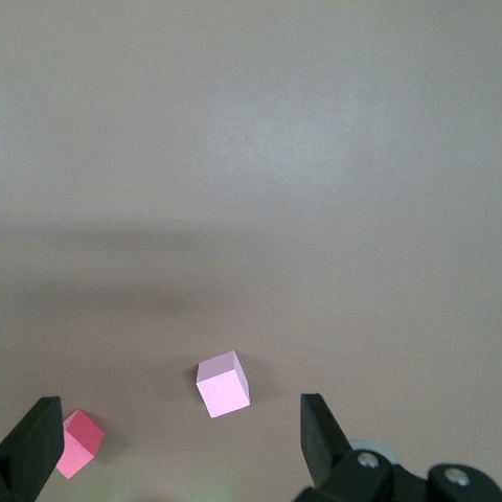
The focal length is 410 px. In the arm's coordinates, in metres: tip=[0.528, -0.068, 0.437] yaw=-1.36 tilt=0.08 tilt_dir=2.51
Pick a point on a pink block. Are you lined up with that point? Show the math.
Pink block: at (222, 382)
Spot straight below the gripper: (216, 243)
Error right in the image: about 0.007 m
Error up in the image: about -0.190 m
Image right, in the arm's axes = (cos(yaw), sin(yaw)) = (cos(-1.36), sin(-1.36)) = (0.209, -0.978)
Image up, in the arm's axes = (-sin(yaw), cos(yaw)) = (0.978, 0.209)
Move = error right * image right + error up * image up = 0.007 * (0.209, -0.978) + (-0.190) * (0.978, 0.209) = (-0.184, -0.047) m
New position = tip + move = (0.528, -0.068) + (-0.184, -0.047) = (0.344, -0.115) m
Length of the move = sqrt((-0.184)^2 + (-0.047)^2) = 0.190 m
Lined up (within 0.02 m)? 0.190 >= 0.02, so no
